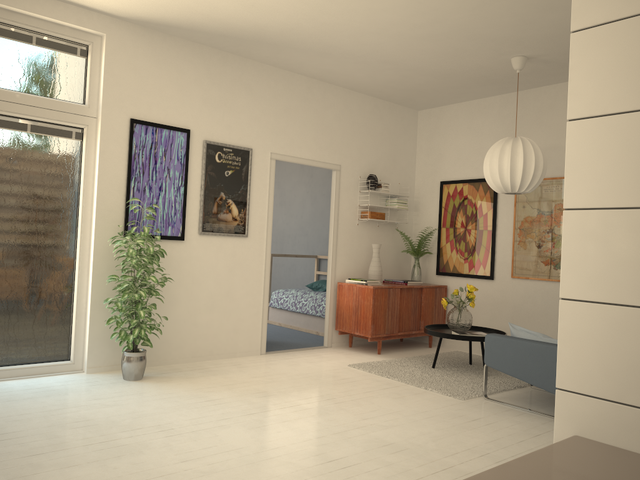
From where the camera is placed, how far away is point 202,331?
5118mm

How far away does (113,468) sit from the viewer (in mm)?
2661

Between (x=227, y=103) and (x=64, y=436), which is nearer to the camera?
(x=64, y=436)

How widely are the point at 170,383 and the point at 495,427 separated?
239 cm

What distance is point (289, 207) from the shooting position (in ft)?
29.6

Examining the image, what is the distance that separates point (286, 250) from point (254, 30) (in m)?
4.78

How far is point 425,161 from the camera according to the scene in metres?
6.92

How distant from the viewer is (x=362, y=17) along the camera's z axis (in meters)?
4.28

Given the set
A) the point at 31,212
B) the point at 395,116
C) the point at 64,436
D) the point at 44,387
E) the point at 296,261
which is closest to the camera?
the point at 64,436

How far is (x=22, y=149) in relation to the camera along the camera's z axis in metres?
4.22

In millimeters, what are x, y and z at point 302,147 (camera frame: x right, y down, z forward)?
(-181, -936, 5845)

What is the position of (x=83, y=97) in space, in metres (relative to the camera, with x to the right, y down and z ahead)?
(-1.92, -1.12, 4.51)

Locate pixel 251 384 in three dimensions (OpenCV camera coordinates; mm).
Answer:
(-541, 1171, 4380)

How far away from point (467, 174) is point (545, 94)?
1.20 meters

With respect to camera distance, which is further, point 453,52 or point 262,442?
point 453,52

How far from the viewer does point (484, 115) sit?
6.32 meters

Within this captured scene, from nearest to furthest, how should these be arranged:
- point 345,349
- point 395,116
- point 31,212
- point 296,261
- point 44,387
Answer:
1. point 44,387
2. point 31,212
3. point 345,349
4. point 395,116
5. point 296,261

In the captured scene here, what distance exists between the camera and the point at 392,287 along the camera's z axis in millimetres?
5921

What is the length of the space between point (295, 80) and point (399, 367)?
3.07m

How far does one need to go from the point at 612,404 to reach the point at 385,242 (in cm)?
617

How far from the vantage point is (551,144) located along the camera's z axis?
569 cm

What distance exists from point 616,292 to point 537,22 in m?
4.26

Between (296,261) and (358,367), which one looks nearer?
(358,367)
